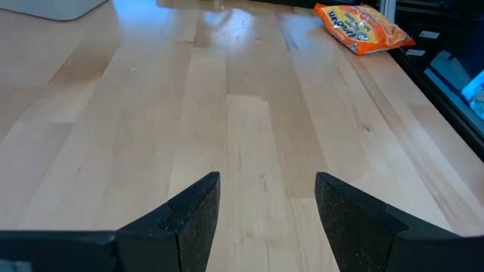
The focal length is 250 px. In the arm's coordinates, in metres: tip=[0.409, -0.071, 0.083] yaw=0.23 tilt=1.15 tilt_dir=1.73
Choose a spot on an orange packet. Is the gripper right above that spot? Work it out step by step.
Orange packet: pixel (360, 26)
Going straight down, the gripper lands at: (240, 255)
Error right in the picture ≈ 0.195 m
Error up in the picture ≈ 0.366 m
Picture right, in the arm's axes = (cos(yaw), sin(yaw)) = (cos(0.23), sin(0.23)) = (0.974, 0.228)
Picture up, in the arm's axes = (-sin(yaw), cos(yaw)) = (-0.228, 0.974)
Move = error right × picture right + error up × picture up = 0.195 × (0.974, 0.228) + 0.366 × (-0.228, 0.974) = (0.106, 0.401) m
Goal = tip + move = (0.409, -0.071) + (0.106, 0.401) = (0.515, 0.330) m
Length of the move = √(0.106² + 0.401²) = 0.415 m
Lined up (within 0.02 m)? 0.415 ≥ 0.02, so no
